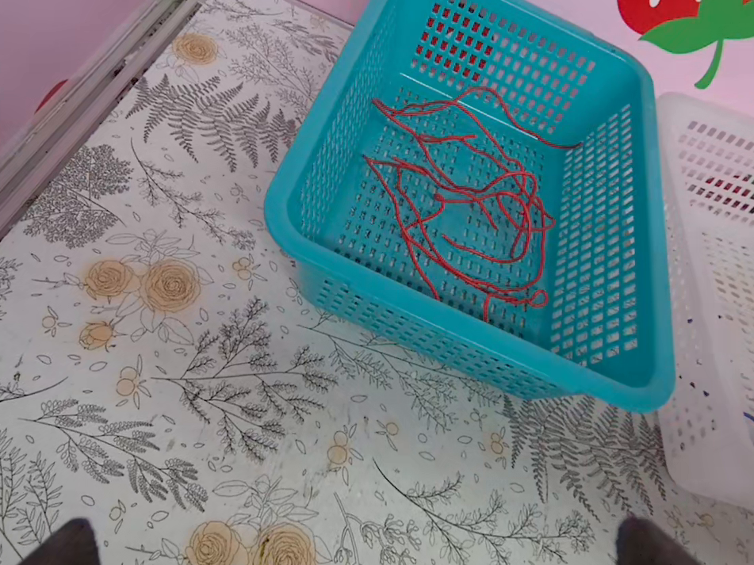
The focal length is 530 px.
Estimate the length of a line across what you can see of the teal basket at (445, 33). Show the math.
Real size ≈ 26.1 cm
Edges: (314, 104), (666, 264)
Size in pixels = √((666 − 314)² + (264 − 104)²) = 387 px
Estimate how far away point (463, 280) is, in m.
0.441
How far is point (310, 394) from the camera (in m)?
0.359
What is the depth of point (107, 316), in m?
0.349
